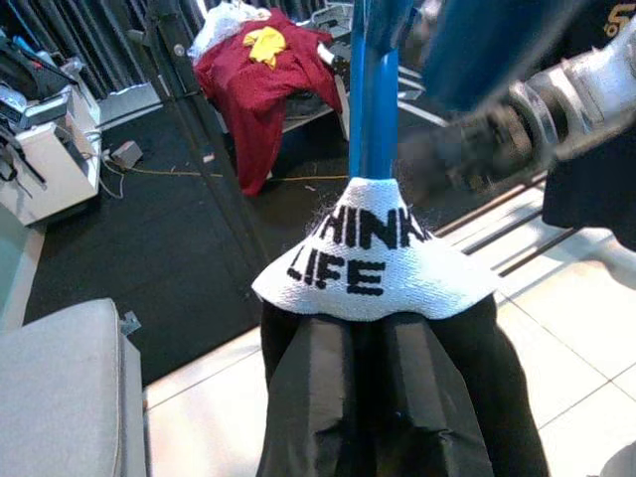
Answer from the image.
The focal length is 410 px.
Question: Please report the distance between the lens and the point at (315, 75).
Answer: The point at (315, 75) sits about 141.7 cm away.

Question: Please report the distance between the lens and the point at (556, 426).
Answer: The point at (556, 426) sits about 80.8 cm away.

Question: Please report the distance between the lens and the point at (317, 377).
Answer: The point at (317, 377) sits about 6.9 cm away.

